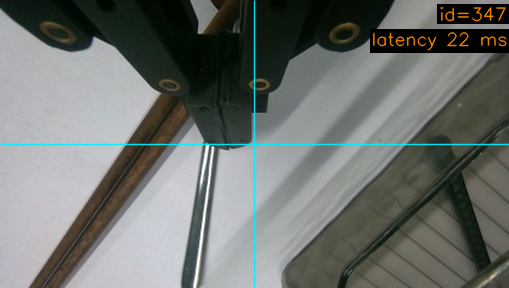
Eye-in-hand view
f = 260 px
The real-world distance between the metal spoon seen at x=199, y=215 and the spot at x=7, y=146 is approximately 0.09 meters.
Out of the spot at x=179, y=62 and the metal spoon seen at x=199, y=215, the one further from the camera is the metal spoon seen at x=199, y=215.
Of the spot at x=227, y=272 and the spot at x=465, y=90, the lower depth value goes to the spot at x=465, y=90.
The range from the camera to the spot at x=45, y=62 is 0.11 meters.
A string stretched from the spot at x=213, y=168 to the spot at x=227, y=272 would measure 0.06 meters.
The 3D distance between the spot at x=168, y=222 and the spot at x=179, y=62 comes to 0.09 meters.
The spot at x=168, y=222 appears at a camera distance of 0.13 meters.
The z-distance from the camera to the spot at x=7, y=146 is 0.12 meters.
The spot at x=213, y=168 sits 0.12 meters from the camera.
